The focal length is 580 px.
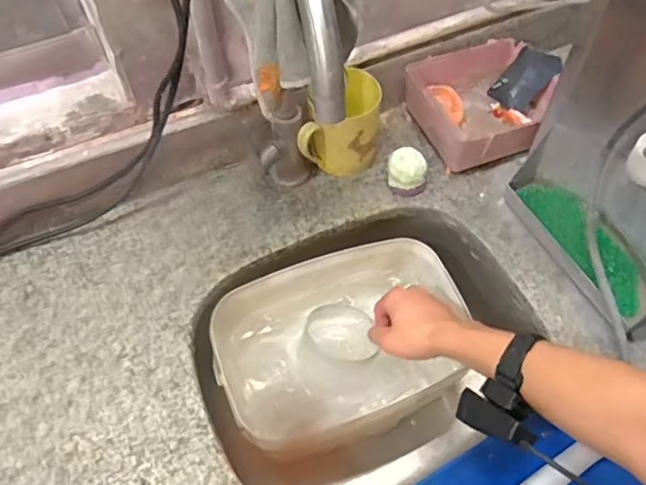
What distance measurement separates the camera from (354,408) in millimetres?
662

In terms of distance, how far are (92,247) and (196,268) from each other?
0.121 m

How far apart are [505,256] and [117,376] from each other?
17.19 inches

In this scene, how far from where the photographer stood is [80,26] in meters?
0.624

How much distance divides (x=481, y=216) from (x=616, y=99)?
201 mm

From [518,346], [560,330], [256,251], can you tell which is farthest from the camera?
[256,251]

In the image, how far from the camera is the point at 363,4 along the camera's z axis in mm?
677

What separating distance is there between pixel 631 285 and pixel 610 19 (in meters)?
0.282

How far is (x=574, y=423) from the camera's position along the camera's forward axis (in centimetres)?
41.5

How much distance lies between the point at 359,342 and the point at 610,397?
35.0cm

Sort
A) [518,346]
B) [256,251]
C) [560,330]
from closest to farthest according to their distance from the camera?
[518,346], [560,330], [256,251]

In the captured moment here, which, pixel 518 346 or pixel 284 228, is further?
pixel 284 228

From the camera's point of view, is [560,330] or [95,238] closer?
[560,330]

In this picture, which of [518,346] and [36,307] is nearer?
[518,346]

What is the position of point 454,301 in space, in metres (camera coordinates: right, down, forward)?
(0.155, 0.070, 0.666)

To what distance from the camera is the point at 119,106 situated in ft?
2.118

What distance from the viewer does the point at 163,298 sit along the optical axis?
63.8cm

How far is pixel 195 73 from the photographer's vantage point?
0.652 metres

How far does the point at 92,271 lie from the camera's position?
2.164ft

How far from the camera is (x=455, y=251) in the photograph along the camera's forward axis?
29.45 inches

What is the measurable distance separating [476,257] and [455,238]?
0.119 feet

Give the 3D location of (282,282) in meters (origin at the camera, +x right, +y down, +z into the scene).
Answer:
(-0.047, 0.048, 0.693)

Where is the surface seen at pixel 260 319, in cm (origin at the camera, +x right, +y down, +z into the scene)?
(-7.3, 9.2, 70.1)
